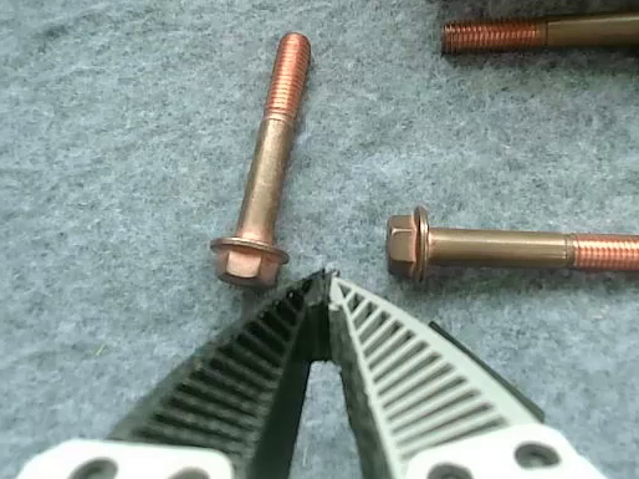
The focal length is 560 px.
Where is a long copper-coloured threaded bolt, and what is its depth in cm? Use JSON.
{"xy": [418, 246], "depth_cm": 13.9}
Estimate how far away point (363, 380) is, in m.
0.092
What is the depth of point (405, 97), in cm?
16.6
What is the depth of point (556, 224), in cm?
15.4
